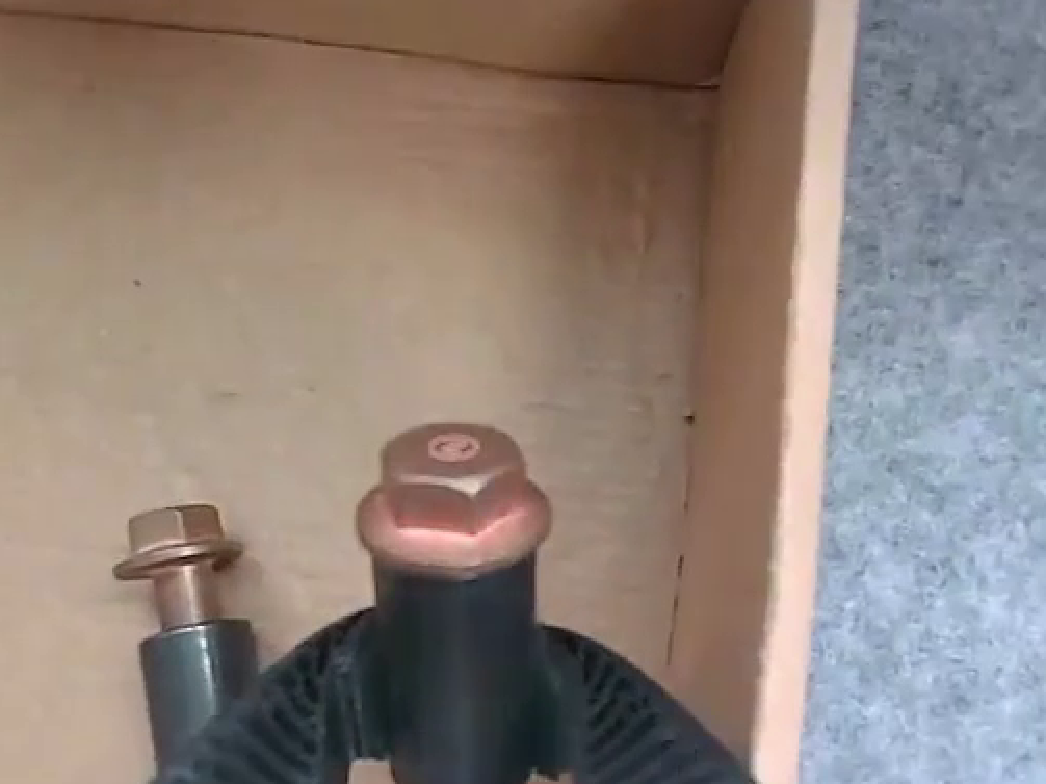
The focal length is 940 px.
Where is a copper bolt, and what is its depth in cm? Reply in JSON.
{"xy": [179, 543], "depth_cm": 16.1}
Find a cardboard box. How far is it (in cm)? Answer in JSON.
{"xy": [202, 256], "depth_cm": 18.3}
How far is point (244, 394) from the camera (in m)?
0.179
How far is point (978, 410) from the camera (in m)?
0.173
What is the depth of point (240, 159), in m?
0.186
